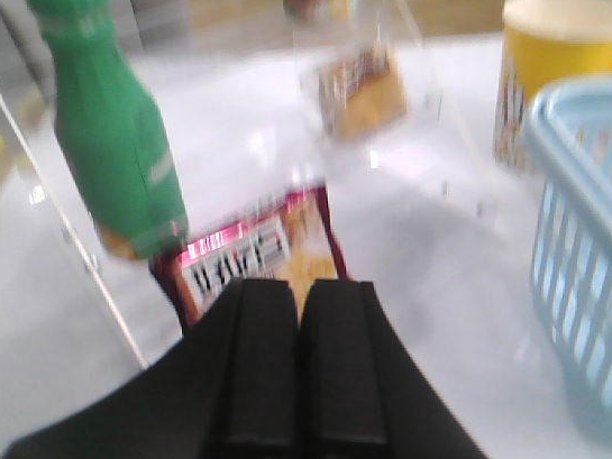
1. How far into the scene is the surface at (228, 249), counting from the camera? Answer in inches. Round it.
15
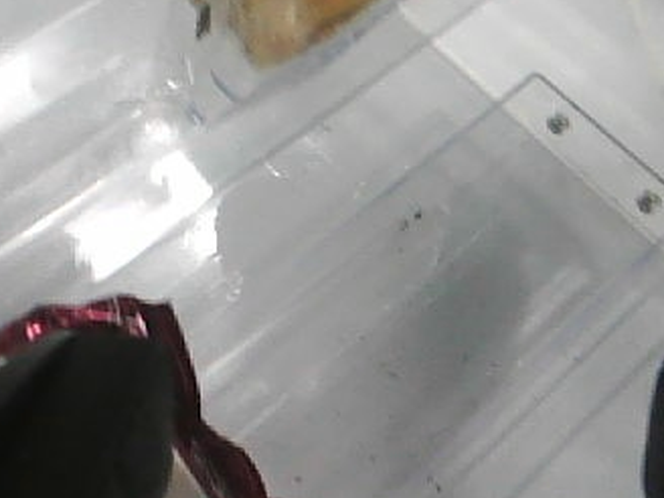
2. How far into the scene is the surface at (314, 256), counting from the camera? Answer in inches. Round it.
14
